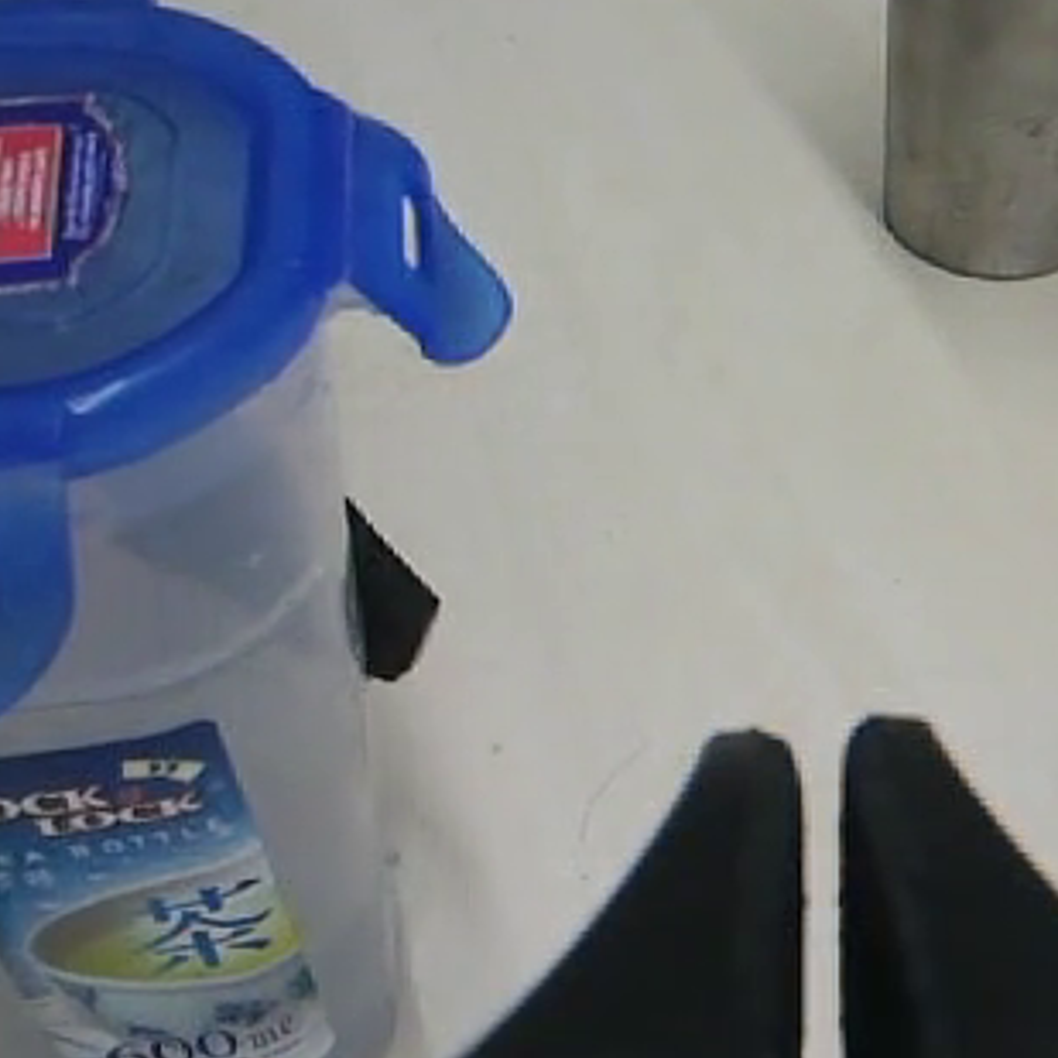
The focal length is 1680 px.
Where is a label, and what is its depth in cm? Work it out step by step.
Pixel: (107, 864)
Edge pixels: (4, 957), (261, 853)
Apparent span = sqrt((261 - 4)^2 + (957 - 853)^2) = 277 px
Real span: about 3.9 cm
Distance = focal length * real span / apparent span = 1680 * 3.9 / 277 = 23.7 cm
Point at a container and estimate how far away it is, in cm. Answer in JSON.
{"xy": [8, 251], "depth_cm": 18.0}
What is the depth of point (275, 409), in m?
0.185
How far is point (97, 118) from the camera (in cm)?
19.9
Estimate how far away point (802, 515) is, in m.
0.401
